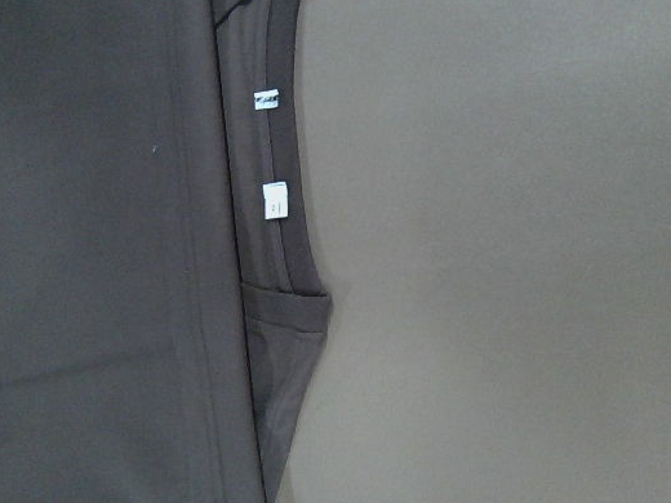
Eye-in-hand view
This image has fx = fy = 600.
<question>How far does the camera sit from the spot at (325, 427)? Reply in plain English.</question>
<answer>The distance from the camera to the spot at (325, 427) is 30.3 cm.</answer>
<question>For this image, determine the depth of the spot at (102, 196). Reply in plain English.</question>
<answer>From where the picture was taken, the spot at (102, 196) is about 35.3 cm away.</answer>
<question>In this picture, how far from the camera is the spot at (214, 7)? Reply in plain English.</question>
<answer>Along the camera's viewing axis, the spot at (214, 7) is 33.3 cm out.</answer>
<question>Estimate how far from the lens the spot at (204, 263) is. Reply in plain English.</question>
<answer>The camera is separated from the spot at (204, 263) by 32.6 cm.</answer>
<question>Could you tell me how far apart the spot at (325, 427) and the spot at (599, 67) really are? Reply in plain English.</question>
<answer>In the real scene, the spot at (325, 427) and the spot at (599, 67) are separated by 21.5 cm, point to point.</answer>
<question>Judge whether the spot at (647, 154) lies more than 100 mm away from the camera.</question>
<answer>yes</answer>
